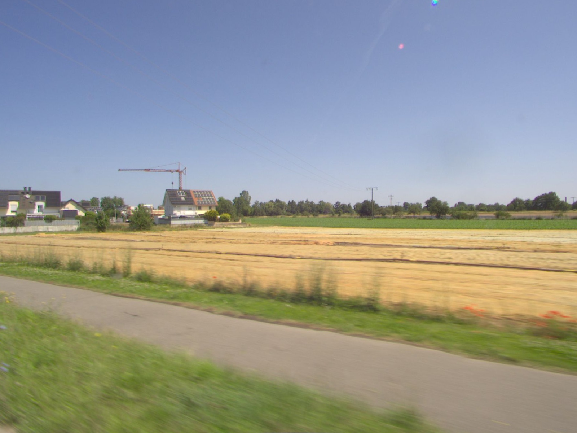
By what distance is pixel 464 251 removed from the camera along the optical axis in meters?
22.2

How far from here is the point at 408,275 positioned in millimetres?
12972

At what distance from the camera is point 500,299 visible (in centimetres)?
924

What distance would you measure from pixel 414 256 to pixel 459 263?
13.2 ft

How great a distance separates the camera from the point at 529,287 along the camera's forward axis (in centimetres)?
1070

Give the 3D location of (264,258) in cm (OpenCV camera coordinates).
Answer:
(-133, 225, 1963)

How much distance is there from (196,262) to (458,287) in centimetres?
1170

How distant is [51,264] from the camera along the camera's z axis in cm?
1514

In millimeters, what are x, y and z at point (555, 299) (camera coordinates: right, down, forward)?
(6808, 2034, 8848)

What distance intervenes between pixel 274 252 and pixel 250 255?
1.84 m

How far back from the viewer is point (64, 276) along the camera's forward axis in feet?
40.3

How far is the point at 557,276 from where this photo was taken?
12.1m

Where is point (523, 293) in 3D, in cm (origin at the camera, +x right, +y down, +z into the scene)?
(644, 204, 954)

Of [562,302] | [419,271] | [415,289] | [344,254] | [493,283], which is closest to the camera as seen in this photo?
[562,302]

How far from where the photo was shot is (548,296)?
9265mm

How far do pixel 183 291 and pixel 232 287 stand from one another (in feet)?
4.22

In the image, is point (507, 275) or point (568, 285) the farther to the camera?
point (507, 275)

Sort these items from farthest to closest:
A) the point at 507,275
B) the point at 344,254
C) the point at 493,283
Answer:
the point at 344,254 → the point at 507,275 → the point at 493,283

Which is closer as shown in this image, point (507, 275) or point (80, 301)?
point (80, 301)

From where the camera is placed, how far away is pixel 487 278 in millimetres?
11998

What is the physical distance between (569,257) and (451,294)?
1397 cm

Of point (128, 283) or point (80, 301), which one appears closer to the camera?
point (80, 301)

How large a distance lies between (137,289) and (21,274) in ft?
21.4
